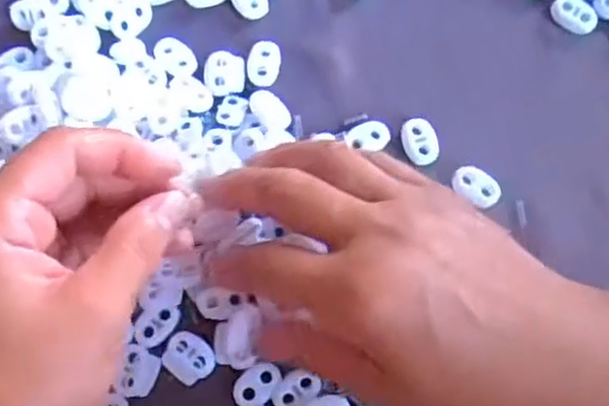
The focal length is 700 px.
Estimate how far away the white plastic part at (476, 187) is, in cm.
32.6
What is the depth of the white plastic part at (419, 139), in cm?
33.0
